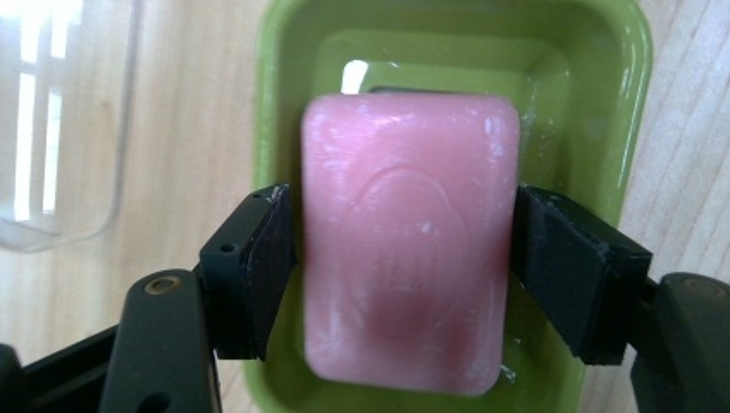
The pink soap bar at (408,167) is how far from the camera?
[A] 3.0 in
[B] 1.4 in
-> A
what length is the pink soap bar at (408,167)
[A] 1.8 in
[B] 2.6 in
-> B
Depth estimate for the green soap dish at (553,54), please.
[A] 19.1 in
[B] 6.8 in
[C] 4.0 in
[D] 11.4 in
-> C
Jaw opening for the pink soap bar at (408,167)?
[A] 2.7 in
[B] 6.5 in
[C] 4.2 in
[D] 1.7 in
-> D
